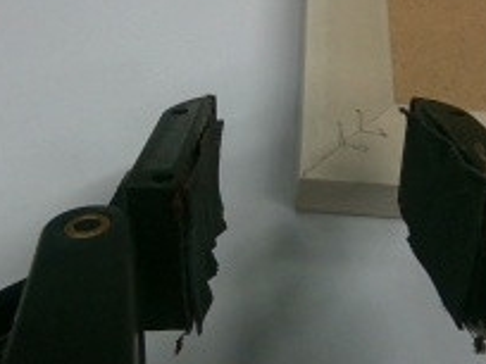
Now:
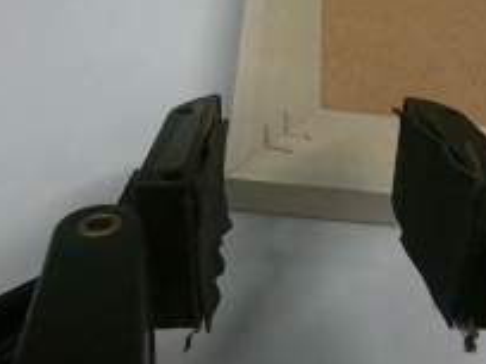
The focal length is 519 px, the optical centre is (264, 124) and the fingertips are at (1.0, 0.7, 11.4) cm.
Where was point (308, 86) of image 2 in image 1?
[380, 81]
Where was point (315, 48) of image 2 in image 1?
[383, 41]
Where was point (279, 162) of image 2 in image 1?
[355, 160]
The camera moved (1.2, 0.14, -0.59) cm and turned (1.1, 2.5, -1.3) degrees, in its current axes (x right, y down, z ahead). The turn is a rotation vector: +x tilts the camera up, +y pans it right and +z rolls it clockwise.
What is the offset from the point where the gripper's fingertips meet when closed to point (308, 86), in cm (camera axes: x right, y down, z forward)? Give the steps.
Same point in image 1: (380, 81)
Lens distortion: small
With the camera's turn undone = (380, 81) rotated by (-1.1, -2.5, 1.3) degrees = (357, 94)
Parallax in x = 357 - 308 = 49 px
Pixels from centre = 357 - 264 = 93 px
Depth = (focal length * move right - pixels from centre * move ahead) / parallax = (519 * 1.2 - 93 * (-0.59)) / 49 = (622.8 - (-54.87)) / 49 = 677.67 / 49 = 13.8 cm
Right of the camera = (x - centre x) * depth / focal length = (308 - 264) * 13.8 / 519 = 1.2 cm
Down from the camera = (y - centre y) * depth / focal length = (86 - 124) * 13.8 / 519 = -1.0 cm
Offset = (right, down, depth) - fingertips = (1.2, -1.0, 13.8) - (1.0, 0.7, 11.4) = (0.2, -1.7, 2.4) cm
Is that point where the fingertips would close? no
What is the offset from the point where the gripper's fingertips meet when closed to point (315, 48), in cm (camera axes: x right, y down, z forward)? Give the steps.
Same point in image 1: (383, 41)
Lens distortion: small
With the camera's turn undone = (383, 41) rotated by (-1.1, -2.5, 1.3) degrees = (361, 54)
Parallax in x = 361 - 315 = 46 px
Pixels from centre = 361 - 264 = 97 px
Depth = (focal length * move right - pixels from centre * move ahead) / parallax = (519 * 1.2 - 97 * (-0.59)) / 46 = (622.8 - (-57.23)) / 46 = 680.03 / 46 = 14.8 cm
Right of the camera = (x - centre x) * depth / focal length = (315 - 264) * 14.8 / 519 = 1.5 cm
Down from the camera = (y - centre y) * depth / focal length = (48 - 124) * 14.8 / 519 = -2.2 cm
Offset = (right, down, depth) - fingertips = (1.5, -2.2, 14.8) - (1.0, 0.7, 11.4) = (0.5, -2.9, 3.4) cm
Is that point where the fingertips would close? no
